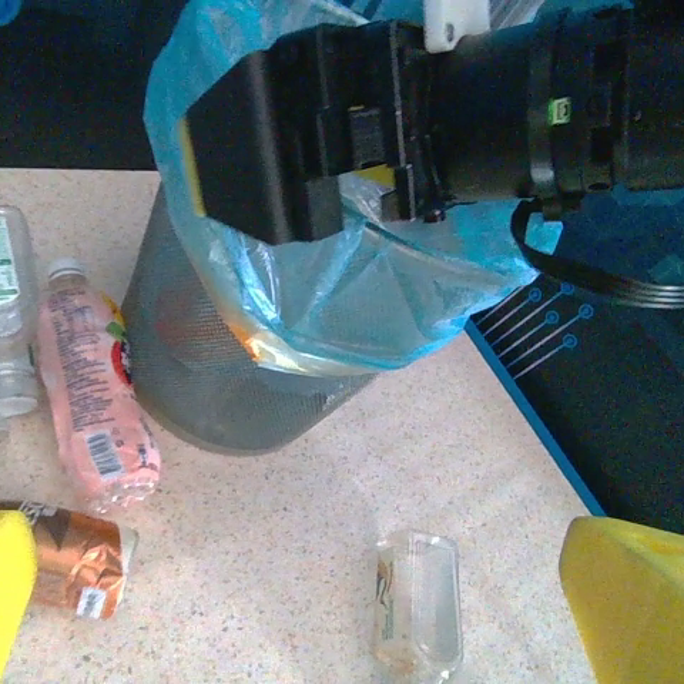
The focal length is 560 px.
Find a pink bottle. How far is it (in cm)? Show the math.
Pixel: (96, 406)
Endpoints: (47, 398), (128, 375)
Apparent size = √((128 - 47)² + (398 - 375)²) = 84 px
Physical size ≈ 5.9 cm
Distance from the camera = focal length × physical size / apparent size = 560 × 5.9 / 84 = 39.3 cm
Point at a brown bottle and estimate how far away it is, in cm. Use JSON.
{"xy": [47, 547], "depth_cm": 32.5}
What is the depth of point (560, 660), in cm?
52.4
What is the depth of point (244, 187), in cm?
18.6
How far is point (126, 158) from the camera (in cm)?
61.3
